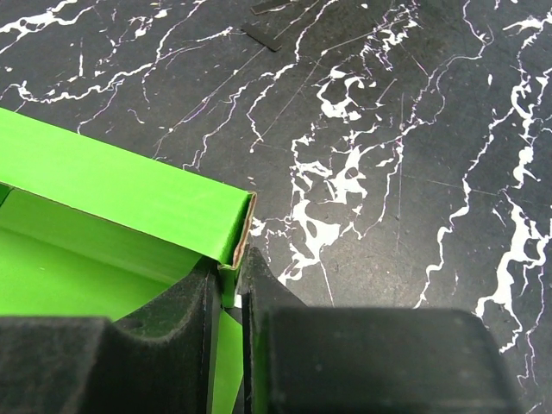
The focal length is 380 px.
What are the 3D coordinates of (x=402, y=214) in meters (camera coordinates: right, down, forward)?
(0.069, 0.004, 0.210)

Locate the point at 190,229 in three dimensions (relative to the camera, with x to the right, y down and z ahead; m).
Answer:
(-0.024, 0.006, 0.103)

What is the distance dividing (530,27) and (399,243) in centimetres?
22.1

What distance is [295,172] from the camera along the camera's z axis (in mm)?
211

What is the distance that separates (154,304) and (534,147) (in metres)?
0.256

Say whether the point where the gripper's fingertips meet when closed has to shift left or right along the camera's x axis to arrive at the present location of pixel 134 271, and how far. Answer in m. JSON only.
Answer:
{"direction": "left", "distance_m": 0.049}

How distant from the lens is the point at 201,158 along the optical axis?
0.674ft

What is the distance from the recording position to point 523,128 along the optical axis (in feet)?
0.822

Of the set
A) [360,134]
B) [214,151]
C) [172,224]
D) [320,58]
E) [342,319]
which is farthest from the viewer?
[320,58]

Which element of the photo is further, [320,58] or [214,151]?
[320,58]

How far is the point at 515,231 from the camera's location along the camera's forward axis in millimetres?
216

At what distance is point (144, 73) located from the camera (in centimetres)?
22.4

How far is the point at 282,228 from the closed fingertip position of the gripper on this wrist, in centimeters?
5.2

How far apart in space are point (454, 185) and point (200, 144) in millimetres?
149

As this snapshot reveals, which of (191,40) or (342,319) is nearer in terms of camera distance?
(342,319)

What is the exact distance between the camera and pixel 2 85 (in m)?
0.206

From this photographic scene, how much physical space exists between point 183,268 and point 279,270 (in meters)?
0.047

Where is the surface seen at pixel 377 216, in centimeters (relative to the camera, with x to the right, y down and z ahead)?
(5.4, 0.5, 20.7)

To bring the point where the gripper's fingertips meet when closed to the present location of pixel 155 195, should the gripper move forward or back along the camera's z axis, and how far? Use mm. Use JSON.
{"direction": "back", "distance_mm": 43}

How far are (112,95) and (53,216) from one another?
82 millimetres

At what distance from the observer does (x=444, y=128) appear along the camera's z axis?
241 mm

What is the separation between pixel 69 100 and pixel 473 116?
0.818 ft

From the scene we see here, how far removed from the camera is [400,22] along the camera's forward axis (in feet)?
0.908

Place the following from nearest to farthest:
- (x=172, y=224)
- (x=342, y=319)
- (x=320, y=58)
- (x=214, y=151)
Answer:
(x=342, y=319), (x=172, y=224), (x=214, y=151), (x=320, y=58)

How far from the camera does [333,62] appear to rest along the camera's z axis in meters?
0.250

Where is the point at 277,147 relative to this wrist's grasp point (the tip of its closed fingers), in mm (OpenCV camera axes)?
(18, -54, 68)

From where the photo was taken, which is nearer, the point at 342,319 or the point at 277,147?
the point at 342,319
